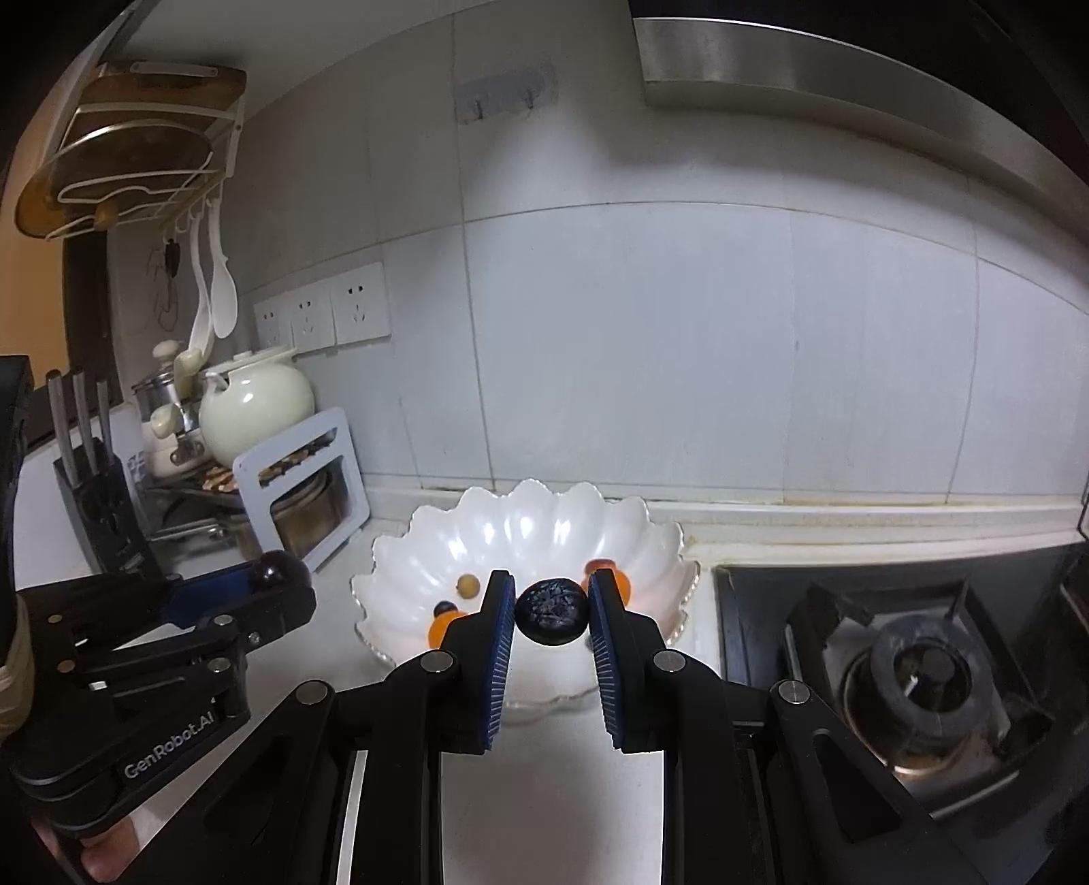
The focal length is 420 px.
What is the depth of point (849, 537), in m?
0.398
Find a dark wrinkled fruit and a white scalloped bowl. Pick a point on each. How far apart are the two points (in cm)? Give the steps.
Dark wrinkled fruit: at (553, 610), depth ≈ 11.6 cm
White scalloped bowl: at (535, 533), depth ≈ 44.3 cm
Gap across the image ≈ 3.3 cm
Depth gap = 44.3 − 11.6 = 32.7 cm
Total distance = √(gap across the image² + depth gap²) = √(3.3² + 32.7²) = 32.9 cm
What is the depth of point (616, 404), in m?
0.427
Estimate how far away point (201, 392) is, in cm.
40.1
